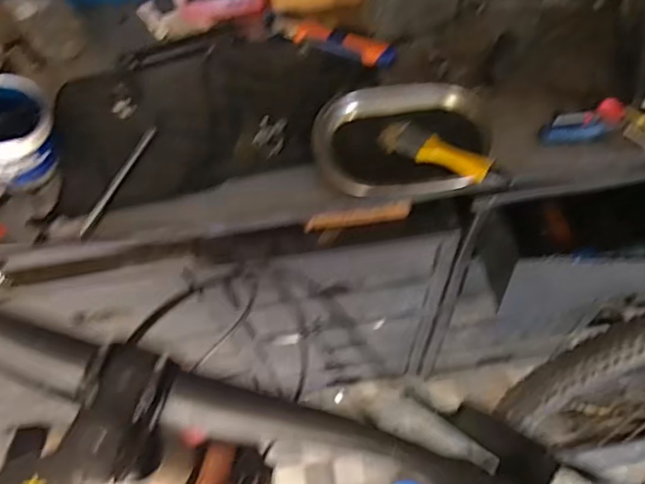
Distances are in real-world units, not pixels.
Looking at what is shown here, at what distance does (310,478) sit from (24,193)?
3.066 feet

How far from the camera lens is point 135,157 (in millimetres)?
739

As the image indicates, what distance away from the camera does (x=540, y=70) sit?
761mm

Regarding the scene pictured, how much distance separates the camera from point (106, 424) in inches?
12.86

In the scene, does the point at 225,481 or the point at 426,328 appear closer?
the point at 225,481

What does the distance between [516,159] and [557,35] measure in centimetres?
18.4

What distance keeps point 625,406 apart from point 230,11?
1.11 metres

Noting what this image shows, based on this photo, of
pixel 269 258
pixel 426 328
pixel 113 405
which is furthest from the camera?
pixel 426 328

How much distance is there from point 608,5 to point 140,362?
0.76 metres

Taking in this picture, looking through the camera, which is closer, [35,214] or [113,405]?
[113,405]

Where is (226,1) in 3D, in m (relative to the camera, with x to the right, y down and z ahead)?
(-0.134, -0.338, 0.813)

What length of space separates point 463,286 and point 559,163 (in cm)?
34.0

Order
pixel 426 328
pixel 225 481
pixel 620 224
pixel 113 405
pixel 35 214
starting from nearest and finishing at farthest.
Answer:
pixel 113 405, pixel 225 481, pixel 35 214, pixel 620 224, pixel 426 328

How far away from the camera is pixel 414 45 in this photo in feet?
2.57

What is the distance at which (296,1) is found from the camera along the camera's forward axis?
800 millimetres

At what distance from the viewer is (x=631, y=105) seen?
715mm

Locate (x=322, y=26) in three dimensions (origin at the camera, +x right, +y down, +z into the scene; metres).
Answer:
(0.000, -0.298, 0.801)

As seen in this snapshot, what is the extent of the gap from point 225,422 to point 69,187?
49.0cm

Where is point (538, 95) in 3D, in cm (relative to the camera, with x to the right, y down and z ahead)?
(28.3, -19.3, 75.6)

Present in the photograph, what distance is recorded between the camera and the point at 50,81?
0.83 meters

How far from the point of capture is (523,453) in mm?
342

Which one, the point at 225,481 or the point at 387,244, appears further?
the point at 387,244

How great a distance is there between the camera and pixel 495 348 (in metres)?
1.35
